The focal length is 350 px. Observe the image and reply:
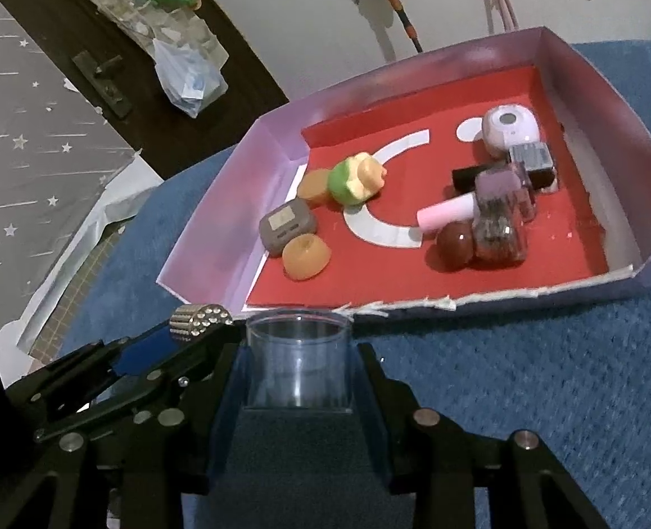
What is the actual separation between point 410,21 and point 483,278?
1275 mm

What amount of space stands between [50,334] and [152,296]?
1.593ft

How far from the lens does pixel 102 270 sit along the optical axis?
55.2cm

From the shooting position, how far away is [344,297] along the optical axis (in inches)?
9.09

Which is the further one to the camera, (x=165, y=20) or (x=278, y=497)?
(x=165, y=20)

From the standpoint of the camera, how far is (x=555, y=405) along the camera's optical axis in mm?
126

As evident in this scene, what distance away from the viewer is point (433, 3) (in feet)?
3.119

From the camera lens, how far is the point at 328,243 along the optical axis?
27.5 centimetres

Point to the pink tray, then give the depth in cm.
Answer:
(217, 235), 29.1 cm

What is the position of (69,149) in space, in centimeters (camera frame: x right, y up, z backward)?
(-62.6, 28.9, -64.4)

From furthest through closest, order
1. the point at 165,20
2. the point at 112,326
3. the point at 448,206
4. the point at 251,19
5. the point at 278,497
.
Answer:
the point at 251,19 > the point at 165,20 > the point at 112,326 > the point at 448,206 > the point at 278,497

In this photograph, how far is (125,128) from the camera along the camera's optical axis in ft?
2.695

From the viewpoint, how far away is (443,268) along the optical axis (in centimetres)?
20.6

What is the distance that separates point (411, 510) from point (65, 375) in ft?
0.621

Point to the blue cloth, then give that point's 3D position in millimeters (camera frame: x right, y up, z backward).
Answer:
(549,381), at (110, -56, -134)

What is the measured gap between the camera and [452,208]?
0.202 meters

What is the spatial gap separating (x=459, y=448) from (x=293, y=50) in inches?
61.97

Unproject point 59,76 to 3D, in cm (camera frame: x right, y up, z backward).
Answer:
(-67.3, 49.4, -58.9)

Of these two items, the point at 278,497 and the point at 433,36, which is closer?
the point at 278,497

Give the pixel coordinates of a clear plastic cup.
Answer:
(299, 359)
